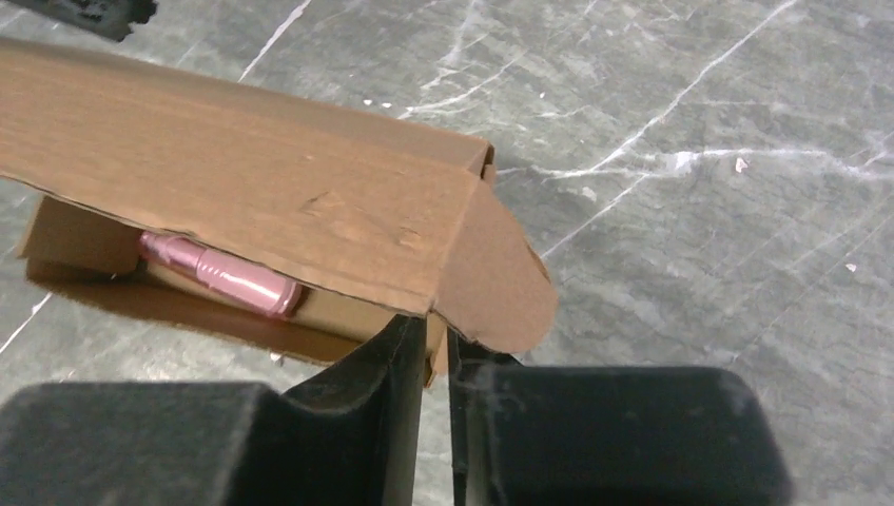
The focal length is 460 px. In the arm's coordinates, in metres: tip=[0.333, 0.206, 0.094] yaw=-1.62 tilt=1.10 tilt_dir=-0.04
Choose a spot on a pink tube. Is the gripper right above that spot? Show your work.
Pink tube: pixel (240, 279)
Going straight down, the gripper lands at: (437, 308)
Offset right in the image ≈ -0.099 m
Offset up in the image ≈ 0.020 m
Image right, in the arm's axes = (cos(yaw), sin(yaw)) = (cos(-1.62), sin(-1.62)) = (-0.049, -0.999)
Image up, in the arm's axes = (-sin(yaw), cos(yaw)) = (0.999, -0.049)
Move = offset right × image right + offset up × image up = -0.099 × (-0.049, -0.999) + 0.020 × (0.999, -0.049) = (0.025, 0.098) m
New position = tip + move = (0.333, 0.206) + (0.025, 0.098) = (0.358, 0.304) m
Length of the move = √(0.025² + 0.098²) = 0.101 m
Lined up (within 0.02 m)? 0.101 ≥ 0.02, so no
